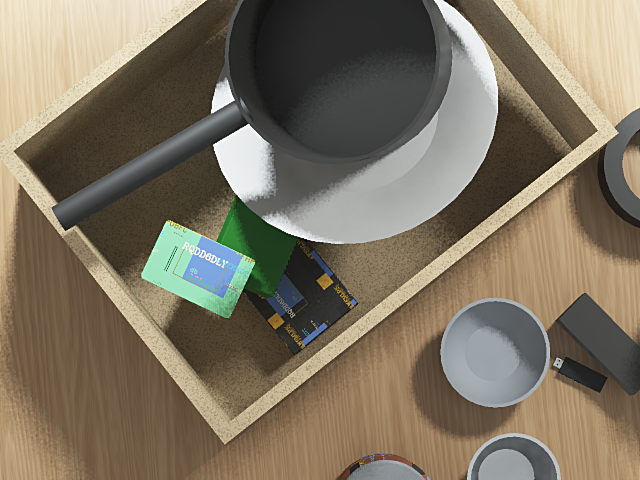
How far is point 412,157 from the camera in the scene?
74.22 inches

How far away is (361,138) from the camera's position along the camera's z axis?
1.888 meters

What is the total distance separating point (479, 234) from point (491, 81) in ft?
0.427

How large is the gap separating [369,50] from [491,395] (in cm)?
32.4

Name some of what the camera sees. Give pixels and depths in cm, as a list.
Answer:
- bowl (495,352): 200.3 cm
- plug (580,373): 199.9 cm

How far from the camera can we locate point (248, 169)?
1.897m

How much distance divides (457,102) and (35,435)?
46.9cm

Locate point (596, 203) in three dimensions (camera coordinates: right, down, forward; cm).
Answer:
(24.1, -3.2, 201.7)

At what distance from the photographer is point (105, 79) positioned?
185.6 cm

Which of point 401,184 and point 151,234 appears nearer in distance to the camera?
point 401,184

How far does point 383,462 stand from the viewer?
6.197ft

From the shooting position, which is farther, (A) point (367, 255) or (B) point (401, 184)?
(A) point (367, 255)

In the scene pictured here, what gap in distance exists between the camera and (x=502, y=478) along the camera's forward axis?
78.56 inches

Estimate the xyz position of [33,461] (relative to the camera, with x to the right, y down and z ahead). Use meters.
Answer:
(-0.248, 0.191, 2.001)

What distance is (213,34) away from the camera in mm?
2018

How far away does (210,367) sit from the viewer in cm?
200.4

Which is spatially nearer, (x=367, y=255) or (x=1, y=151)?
(x=1, y=151)

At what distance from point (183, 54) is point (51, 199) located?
219mm
